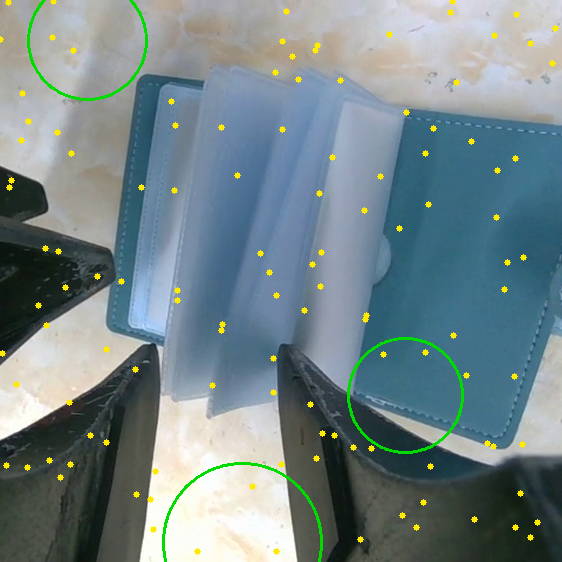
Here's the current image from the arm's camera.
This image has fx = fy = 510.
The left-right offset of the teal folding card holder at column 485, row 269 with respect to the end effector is 83 mm to the right.
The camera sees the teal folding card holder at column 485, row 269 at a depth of 157 mm.
